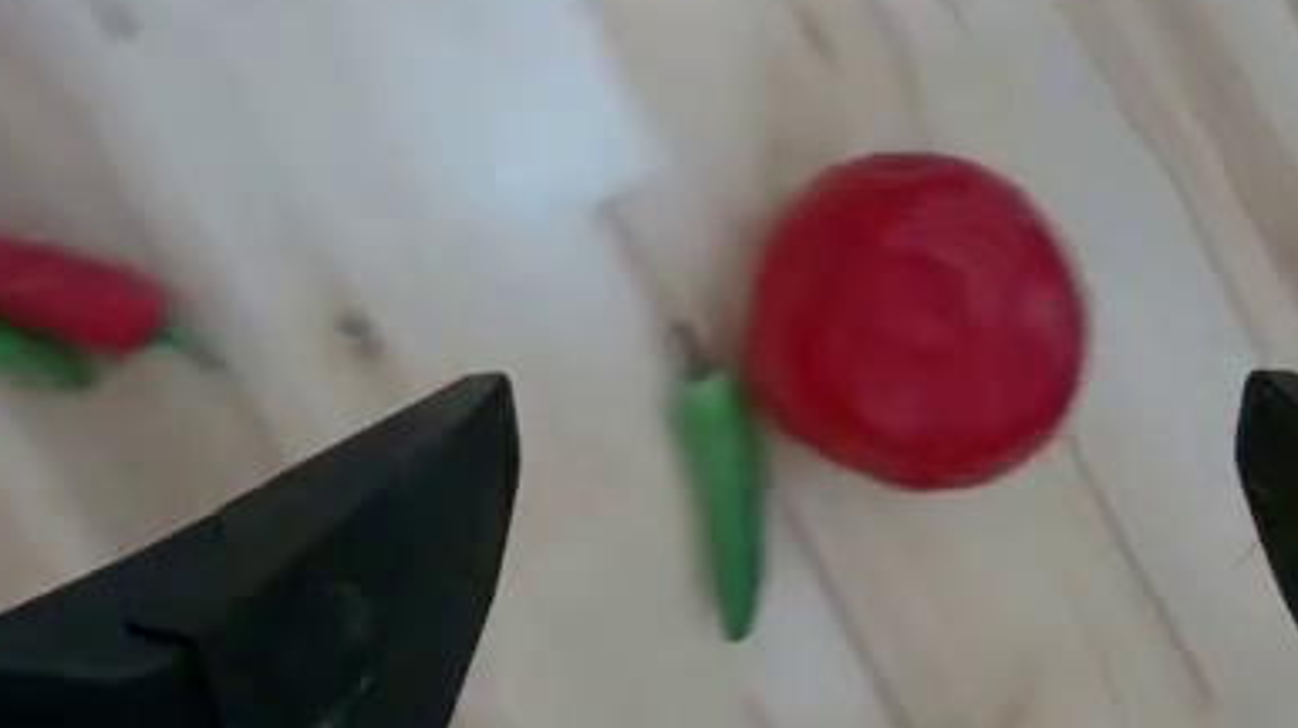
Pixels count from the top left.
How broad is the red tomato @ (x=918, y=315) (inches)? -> Something like 2.5 in.
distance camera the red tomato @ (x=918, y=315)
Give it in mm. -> 196 mm or so.
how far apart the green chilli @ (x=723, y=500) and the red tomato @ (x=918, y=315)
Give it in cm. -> Looks like 6.4 cm.
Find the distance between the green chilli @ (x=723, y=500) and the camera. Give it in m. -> It's about 0.229 m away.
